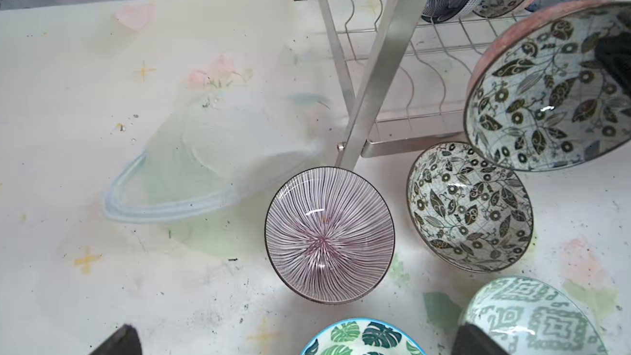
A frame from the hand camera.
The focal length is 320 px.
The grey-green geometric bowl at [549, 333] doesn't move. Which direction in the frame, up or down, does the pink striped bowl at [329, 233] have to travel to reach it?
[1] up [2] down
=> [2]
Moving the grey-green geometric bowl at [549, 333] toward the pink striped bowl at [329, 233]: is that a move to the left or to the right in this view?
[1] left [2] right
=> [1]
Which side is the pink striped bowl at [329, 233] on compared to the black floral bowl at [469, 206] in the image, right or left?
[1] left [2] right
=> [1]
Considering only the image's vertical axis, to reach the grey-green geometric bowl at [549, 333], which way does the black floral bowl at [469, 206] need to move?
[1] down [2] up
=> [1]
